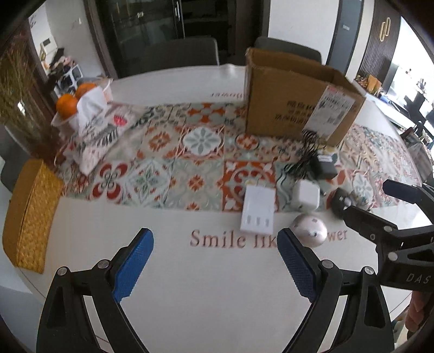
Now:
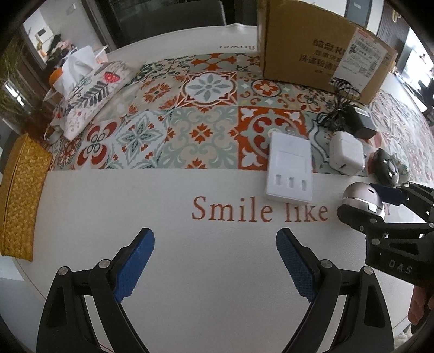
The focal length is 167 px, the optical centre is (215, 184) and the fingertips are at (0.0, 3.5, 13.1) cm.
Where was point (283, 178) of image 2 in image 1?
[252, 218]
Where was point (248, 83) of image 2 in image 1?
[233, 137]
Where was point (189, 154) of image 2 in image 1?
[187, 199]
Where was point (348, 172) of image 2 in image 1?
[305, 210]
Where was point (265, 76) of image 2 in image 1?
[248, 130]
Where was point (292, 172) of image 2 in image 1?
[259, 213]
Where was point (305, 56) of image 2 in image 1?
[279, 115]
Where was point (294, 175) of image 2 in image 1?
[260, 215]
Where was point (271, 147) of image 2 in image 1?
[245, 196]
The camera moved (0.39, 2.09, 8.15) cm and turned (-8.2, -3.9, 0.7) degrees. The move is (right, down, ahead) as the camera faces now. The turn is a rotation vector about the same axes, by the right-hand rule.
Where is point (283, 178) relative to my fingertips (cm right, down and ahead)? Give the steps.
In image 1: (252, 218)
Lens distortion: too large to triangulate
Depth by eye: about 15.2 cm
Right of the camera: about 6.6 cm
Down from the camera: about -0.6 cm
From the fingertips = (right, down, depth) - fingertips = (6.6, -0.6, 15.2) - (0.0, 3.5, 13.1) = (6.6, -4.1, 2.1) cm
Is that point where the fingertips would close? no
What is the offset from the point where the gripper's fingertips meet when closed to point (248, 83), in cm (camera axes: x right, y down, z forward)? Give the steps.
In image 1: (233, 137)
Lens distortion: too large to triangulate
Depth by eye: about 23.3 cm
Right of the camera: about 5.5 cm
Down from the camera: about -16.5 cm
From the fingertips = (right, down, depth) - fingertips = (5.5, -16.5, 23.3) - (0.0, 3.5, 13.1) = (5.5, -20.0, 10.2) cm
Is that point where the fingertips would close? no
